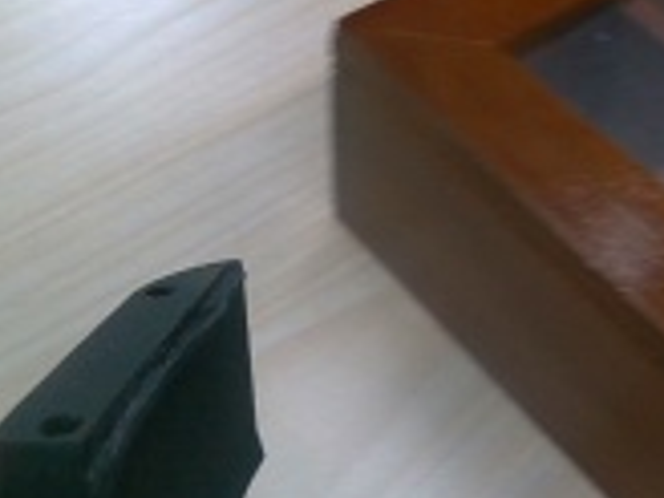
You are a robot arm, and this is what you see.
* **larger camera distance pixel column 143, row 374 or pixel column 394, row 273:** Pixel column 394, row 273.
* **larger camera distance pixel column 228, row 159 or pixel column 354, row 402:** Pixel column 228, row 159.
* **larger camera distance pixel column 362, row 346 or pixel column 10, row 451:** Pixel column 362, row 346.
* **dist pixel column 394, row 273 to pixel column 354, row 176:** 0.027 m.
* **pixel column 354, row 176 depth estimate:** 0.198 m.
